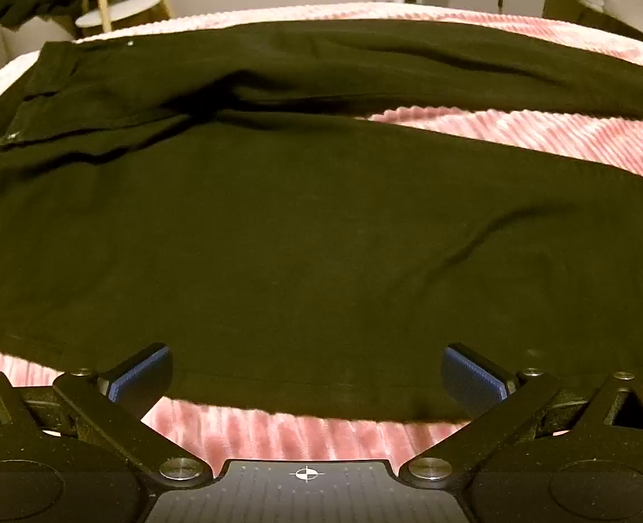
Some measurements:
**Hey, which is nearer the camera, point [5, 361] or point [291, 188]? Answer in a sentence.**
It's point [5, 361].

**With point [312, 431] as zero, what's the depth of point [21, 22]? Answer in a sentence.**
The gap is 107.6 cm.

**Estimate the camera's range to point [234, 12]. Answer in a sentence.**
The camera is 51.4 cm from point [234, 12].

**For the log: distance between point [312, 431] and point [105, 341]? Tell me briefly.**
Around 12.0 cm, point to point.

